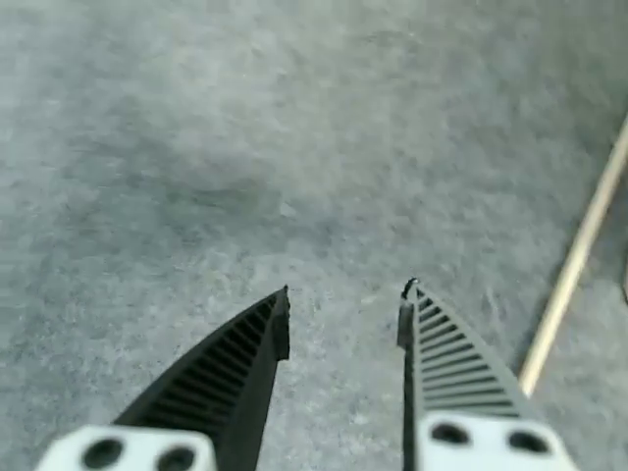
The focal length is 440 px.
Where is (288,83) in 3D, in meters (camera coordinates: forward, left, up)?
(0.231, 0.013, 0.079)

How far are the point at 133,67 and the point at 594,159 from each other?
0.781ft

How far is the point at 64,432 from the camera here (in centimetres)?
20.6

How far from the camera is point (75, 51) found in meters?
0.245

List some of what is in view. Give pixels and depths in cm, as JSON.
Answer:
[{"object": "chopstick", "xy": [574, 259], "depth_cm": 20.3}]

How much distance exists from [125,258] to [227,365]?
14.1 cm

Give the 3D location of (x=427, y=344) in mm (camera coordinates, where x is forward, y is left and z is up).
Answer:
(100, -26, -24)

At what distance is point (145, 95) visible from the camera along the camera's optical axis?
0.236 meters

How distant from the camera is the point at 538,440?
0.239 feet

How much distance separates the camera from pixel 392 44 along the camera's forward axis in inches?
9.10

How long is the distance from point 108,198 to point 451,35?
19.5cm

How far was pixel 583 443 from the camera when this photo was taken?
18.9cm

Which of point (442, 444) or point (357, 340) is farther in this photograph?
point (357, 340)

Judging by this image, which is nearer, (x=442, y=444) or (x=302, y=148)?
(x=442, y=444)

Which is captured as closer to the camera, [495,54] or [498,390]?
[498,390]

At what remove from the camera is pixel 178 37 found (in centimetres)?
24.1

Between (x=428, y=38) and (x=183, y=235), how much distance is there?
0.160 m

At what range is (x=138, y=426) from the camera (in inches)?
3.08
